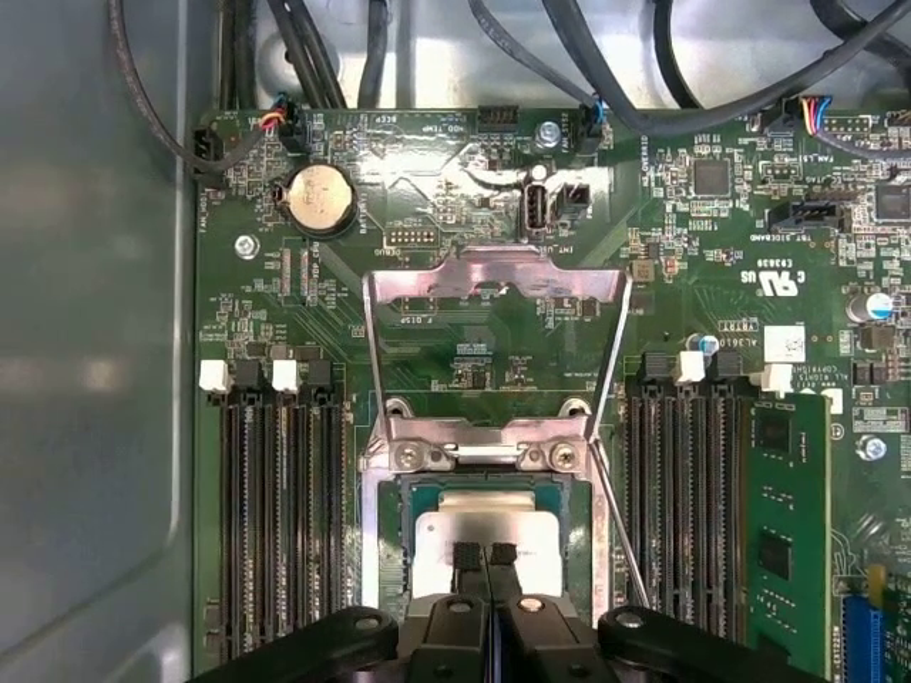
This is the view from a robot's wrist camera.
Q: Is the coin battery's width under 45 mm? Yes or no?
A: yes
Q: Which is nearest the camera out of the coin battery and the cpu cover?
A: cpu cover
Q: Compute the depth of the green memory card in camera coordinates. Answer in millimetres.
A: 150
